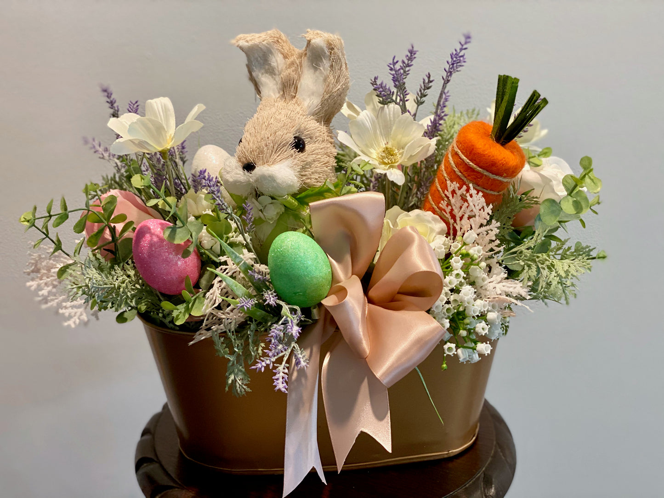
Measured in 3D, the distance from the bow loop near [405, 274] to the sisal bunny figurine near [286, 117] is 6.1 inches.
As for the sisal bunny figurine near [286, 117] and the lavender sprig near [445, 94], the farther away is the lavender sprig.
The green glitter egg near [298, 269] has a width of 1.7 inches.
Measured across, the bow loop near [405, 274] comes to 2.4 inches.
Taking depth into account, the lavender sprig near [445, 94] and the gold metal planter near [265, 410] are 12.8 inches apart.
